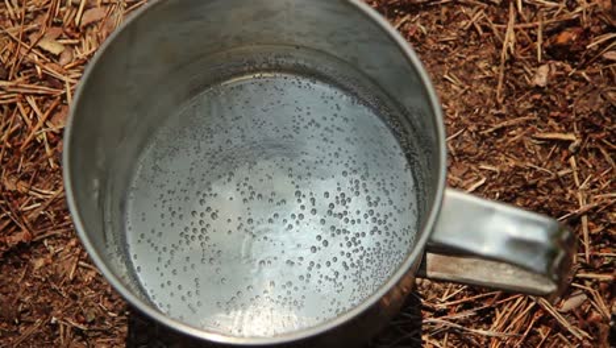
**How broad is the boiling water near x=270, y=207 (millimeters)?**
82 mm

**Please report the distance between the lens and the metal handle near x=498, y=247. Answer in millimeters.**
308 mm

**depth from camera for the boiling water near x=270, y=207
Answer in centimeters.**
38.0 cm

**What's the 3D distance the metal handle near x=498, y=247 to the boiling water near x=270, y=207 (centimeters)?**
9.1 cm

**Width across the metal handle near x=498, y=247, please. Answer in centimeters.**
1.9 cm

